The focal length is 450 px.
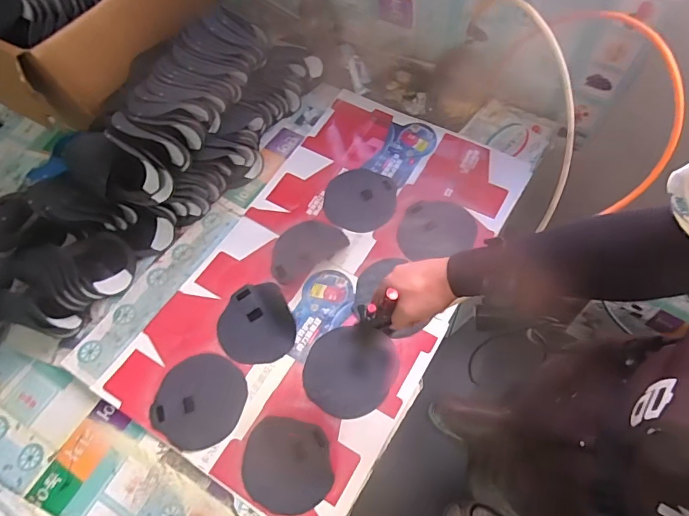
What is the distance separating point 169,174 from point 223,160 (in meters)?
0.114

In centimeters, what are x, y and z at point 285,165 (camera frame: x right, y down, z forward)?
(-12.5, -19.9, 98.0)

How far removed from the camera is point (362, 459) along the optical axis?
689 mm

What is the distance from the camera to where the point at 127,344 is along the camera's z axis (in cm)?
82.7

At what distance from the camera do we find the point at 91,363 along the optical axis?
81.6cm

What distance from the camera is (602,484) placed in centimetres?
35.7

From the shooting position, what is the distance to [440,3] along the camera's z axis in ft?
3.076

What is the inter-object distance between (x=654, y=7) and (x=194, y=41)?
0.815m

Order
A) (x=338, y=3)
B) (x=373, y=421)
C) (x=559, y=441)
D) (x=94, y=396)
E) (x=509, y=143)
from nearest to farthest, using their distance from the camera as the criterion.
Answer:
(x=559, y=441), (x=373, y=421), (x=94, y=396), (x=509, y=143), (x=338, y=3)

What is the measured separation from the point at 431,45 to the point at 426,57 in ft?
0.105

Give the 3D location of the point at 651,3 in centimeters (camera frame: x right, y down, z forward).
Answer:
(50.7, -42.0, 69.6)

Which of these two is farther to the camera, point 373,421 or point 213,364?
point 213,364

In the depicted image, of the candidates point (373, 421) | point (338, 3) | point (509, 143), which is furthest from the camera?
point (338, 3)

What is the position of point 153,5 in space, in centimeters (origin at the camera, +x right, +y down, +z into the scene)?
(-37.7, -50.3, 92.4)

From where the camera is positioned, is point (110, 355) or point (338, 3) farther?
point (338, 3)

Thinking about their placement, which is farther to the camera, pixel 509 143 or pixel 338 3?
pixel 338 3

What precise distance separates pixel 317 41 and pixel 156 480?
0.956 meters

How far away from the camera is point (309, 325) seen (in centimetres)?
80.5

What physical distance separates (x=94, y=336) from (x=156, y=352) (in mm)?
121

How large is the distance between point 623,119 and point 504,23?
0.315 meters

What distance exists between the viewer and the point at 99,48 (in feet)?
2.896

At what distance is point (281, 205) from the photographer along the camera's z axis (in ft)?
3.075

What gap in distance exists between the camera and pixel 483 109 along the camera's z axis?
0.949 meters
